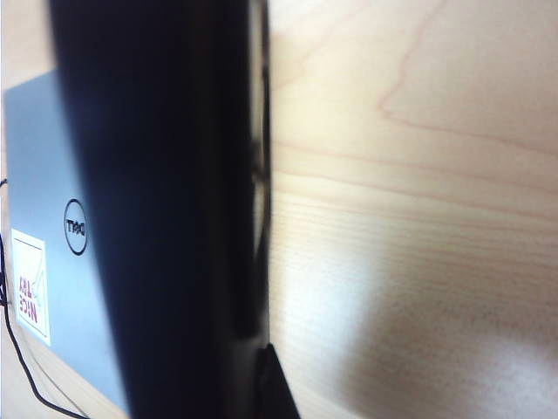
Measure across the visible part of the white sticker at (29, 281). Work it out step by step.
Physical span ≈ 9.3 cm
Edges: (27, 235), (32, 332)
Span in the image = √((32 − 27)² + (332 − 235)²) = 97 px
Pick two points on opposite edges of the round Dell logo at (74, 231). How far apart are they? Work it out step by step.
Physical span ≈ 4.1 cm
Edges: (72, 199), (77, 254)
Span in the image = √((77 − 72)² + (254 − 199)²) = 55 px
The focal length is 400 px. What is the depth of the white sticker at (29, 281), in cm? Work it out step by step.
Distance from the camera = focal length × physical span / span in the image = 400 × 9.3 / 97 = 38.4 cm
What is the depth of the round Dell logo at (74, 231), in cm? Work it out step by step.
Distance from the camera = focal length × physical span / span in the image = 400 × 4.1 / 55 = 29.8 cm
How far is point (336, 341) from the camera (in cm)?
16.7
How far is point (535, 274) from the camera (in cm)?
11.7
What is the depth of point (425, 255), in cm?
13.9
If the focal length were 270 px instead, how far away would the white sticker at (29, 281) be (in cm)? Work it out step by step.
Distance from the camera = focal length × physical span / span in the image = 270 × 9.3 / 97 = 25.9 cm
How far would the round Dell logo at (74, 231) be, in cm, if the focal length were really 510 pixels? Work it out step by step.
Distance from the camera = focal length × physical span / span in the image = 510 × 4.1 / 55 = 38.0 cm
